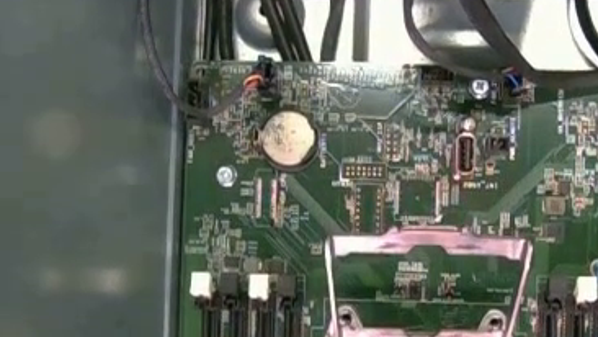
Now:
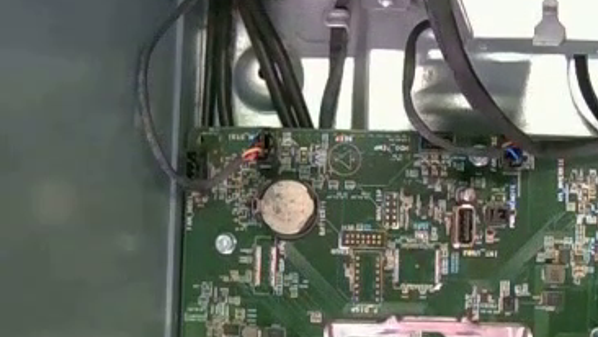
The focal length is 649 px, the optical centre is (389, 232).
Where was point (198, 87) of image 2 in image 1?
[199, 25]
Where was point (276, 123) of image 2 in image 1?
[278, 58]
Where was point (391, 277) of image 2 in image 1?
[391, 209]
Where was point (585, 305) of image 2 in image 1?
[585, 236]
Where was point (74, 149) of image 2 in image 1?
[76, 52]
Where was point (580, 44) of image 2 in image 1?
out of view
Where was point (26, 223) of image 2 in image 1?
[30, 111]
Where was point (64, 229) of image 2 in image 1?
[66, 130]
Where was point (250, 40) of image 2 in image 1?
out of view
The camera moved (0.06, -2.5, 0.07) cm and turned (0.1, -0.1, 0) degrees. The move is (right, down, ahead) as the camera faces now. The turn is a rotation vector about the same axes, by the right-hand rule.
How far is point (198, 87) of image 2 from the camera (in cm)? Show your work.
Same point in image 1: (199, 25)
Lens distortion: small
Without the rotation = (199, 25) rotated by (-0.1, 0.1, 0) degrees = (200, 26)
Disparity in y = 26 − 87 = -61 px
Pixels from centre = 26 − 232 = -206 px
Depth = (focal length × move down − pixels from centre × move ahead) / disparity = (649 × (-2.5) − (-206) × 0.07) / (-61) = (-1622.5 − (-14.42)) / (-61) = -1608.08 / (-61) = 26.4 cm
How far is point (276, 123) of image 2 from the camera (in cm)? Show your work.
Same point in image 1: (278, 58)
Lens distortion: small
Without the rotation = (278, 58) rotated by (-0.1, 0.1, 0) degrees = (279, 59)
Disparity in y = 59 − 123 = -64 px
Pixels from centre = 59 − 232 = -173 px
Depth = (focal length × move down − pixels from centre × move ahead) / disparity = (649 × (-2.5) − (-173) × 0.07) / (-64) = (-1622.5 − (-12.11)) / (-64) = -1610.39 / (-64) = 25.2 cm
